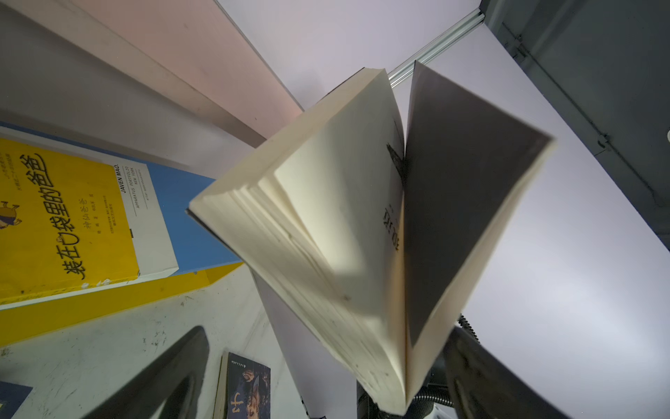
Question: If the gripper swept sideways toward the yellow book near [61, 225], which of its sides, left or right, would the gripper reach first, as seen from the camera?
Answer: right

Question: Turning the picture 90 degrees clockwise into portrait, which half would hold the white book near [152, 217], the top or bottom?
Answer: top

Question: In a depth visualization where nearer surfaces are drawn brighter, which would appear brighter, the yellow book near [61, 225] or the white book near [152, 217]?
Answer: the yellow book

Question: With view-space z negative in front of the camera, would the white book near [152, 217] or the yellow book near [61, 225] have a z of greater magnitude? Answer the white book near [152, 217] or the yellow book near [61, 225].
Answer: the white book

